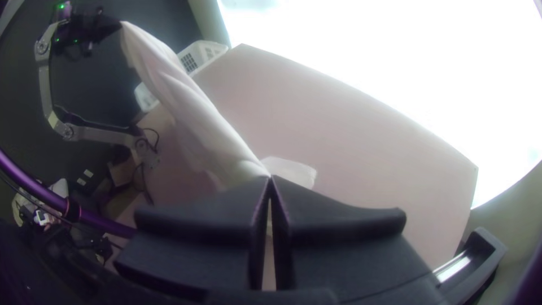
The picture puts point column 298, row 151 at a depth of 52.7 centimeters.
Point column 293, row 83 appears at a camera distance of 69.6 centimeters.
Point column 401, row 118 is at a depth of 52.2 centimeters.
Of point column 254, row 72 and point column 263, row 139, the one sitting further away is point column 254, row 72.
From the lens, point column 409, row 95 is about 58.3 centimeters away.
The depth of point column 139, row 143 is 54.8 centimeters.
